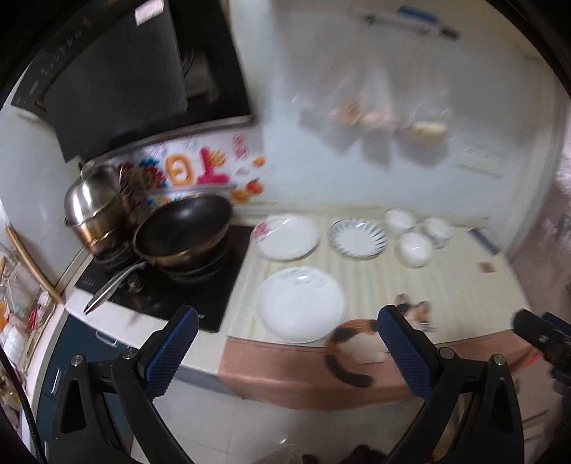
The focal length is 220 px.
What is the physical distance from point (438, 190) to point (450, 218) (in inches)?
5.94

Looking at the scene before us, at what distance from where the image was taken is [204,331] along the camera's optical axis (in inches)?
18.48

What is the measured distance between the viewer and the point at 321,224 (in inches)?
27.62

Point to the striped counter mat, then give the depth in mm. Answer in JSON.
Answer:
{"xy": [410, 286], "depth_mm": 518}

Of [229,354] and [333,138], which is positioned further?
[333,138]

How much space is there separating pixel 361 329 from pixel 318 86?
1.804 ft

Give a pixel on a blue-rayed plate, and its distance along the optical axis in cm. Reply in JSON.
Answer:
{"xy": [358, 233], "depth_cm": 66.6}

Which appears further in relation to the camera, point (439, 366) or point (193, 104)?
point (193, 104)

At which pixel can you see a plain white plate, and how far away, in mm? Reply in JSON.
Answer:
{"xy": [301, 303], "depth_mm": 513}

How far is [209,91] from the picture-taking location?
378 mm

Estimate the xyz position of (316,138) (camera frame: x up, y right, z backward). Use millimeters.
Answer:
(289, 84, -545)

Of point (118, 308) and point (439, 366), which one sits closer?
point (439, 366)

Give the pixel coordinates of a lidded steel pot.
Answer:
[94, 205]

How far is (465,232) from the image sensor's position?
2.069 feet

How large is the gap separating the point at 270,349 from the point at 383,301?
297 millimetres

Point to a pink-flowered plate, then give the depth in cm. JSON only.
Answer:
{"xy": [286, 236], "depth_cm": 67.6}

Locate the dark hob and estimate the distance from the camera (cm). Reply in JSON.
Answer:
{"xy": [171, 286], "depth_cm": 56.0}

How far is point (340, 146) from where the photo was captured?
55.6 centimetres

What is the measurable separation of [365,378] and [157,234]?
0.669 m

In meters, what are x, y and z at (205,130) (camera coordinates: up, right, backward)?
(0.282, -0.200, -0.466)

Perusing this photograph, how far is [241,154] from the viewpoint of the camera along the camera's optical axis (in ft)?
1.966

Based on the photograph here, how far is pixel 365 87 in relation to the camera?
369 millimetres

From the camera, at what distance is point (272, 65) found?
1.306 feet
